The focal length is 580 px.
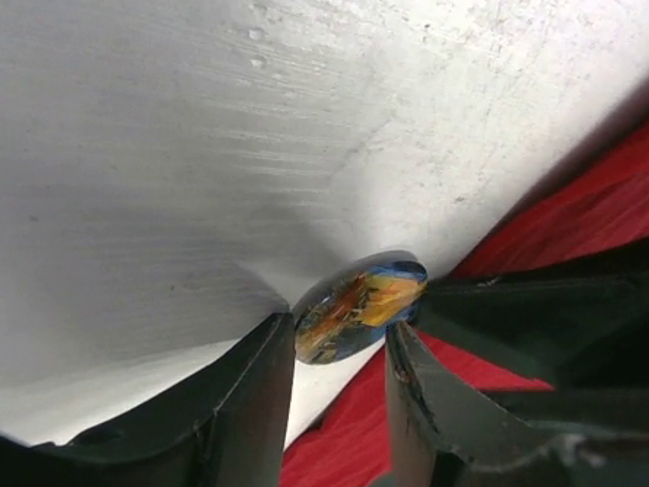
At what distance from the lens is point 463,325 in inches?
7.31

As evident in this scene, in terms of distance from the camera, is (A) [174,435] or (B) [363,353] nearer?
(A) [174,435]

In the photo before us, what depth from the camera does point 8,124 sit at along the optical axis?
72 mm

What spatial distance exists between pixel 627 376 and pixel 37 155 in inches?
7.26

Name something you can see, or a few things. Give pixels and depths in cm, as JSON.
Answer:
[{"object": "small round brooch", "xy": [359, 308], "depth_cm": 15.7}]

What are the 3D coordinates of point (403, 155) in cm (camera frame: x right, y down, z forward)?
(1.6, -1.8, 11.8)

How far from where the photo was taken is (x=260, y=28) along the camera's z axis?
0.08m

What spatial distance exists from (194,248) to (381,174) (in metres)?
0.04

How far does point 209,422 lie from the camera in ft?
0.26

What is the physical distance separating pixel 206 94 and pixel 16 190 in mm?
29

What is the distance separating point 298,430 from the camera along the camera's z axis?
0.776ft

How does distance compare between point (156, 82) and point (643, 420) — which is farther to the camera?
point (643, 420)

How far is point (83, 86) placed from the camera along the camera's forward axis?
0.240 feet

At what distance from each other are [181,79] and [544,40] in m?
0.07

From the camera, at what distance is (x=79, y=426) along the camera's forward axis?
0.14 meters

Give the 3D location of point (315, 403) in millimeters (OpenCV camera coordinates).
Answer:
(-3, 61, 218)

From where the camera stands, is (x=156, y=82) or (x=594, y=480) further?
(x=156, y=82)

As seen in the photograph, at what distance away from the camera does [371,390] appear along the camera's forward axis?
8.96 inches
